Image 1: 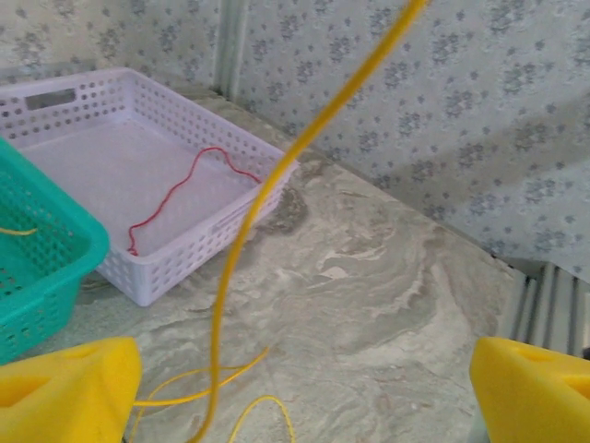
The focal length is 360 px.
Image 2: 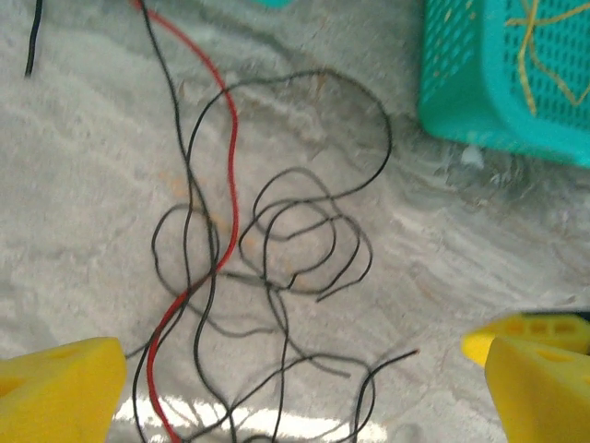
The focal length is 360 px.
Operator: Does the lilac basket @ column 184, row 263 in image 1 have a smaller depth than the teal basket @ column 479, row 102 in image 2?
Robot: No
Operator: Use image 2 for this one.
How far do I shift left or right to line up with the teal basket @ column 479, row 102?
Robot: Right by 8.7cm
